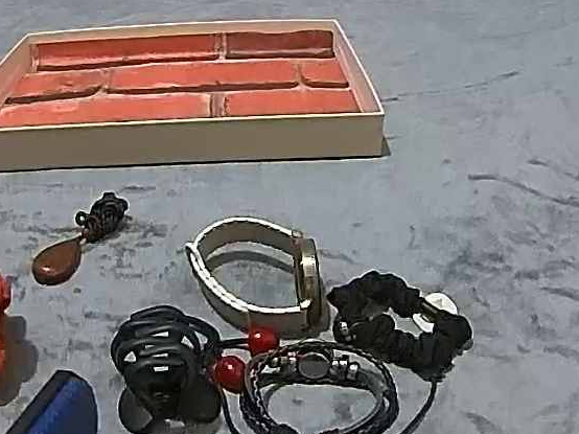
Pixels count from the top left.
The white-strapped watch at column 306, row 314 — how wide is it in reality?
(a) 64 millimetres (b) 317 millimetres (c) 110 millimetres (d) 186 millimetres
a

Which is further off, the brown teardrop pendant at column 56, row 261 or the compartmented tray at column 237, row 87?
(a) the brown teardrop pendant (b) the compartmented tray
b

